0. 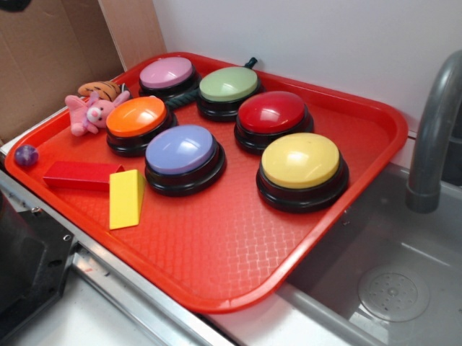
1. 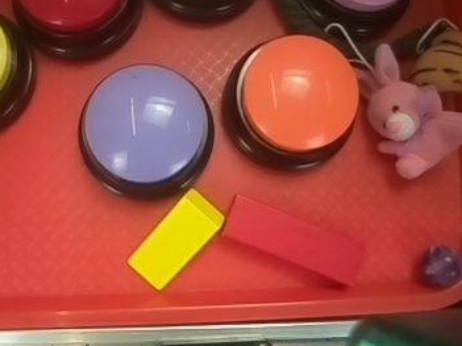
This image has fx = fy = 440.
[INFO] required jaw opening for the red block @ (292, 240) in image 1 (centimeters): 2.7
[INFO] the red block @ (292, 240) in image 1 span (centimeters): 9.1
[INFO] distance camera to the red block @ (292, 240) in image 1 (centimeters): 27.4
